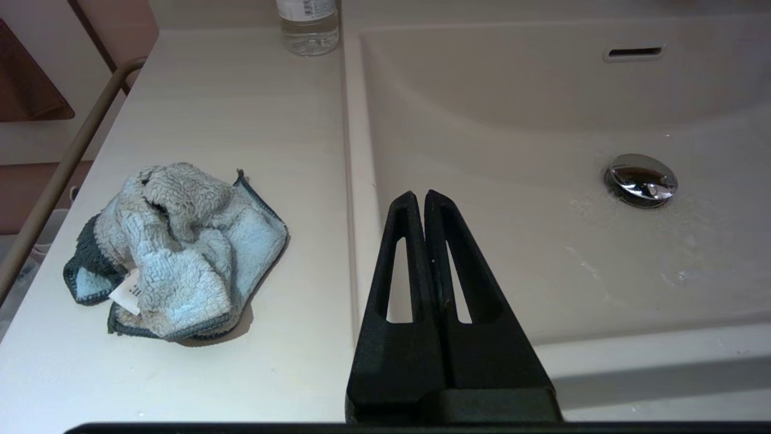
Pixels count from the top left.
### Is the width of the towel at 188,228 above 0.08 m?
yes

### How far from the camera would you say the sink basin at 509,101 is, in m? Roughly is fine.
about 0.44 m

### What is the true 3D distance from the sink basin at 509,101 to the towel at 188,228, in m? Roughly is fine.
about 0.36 m

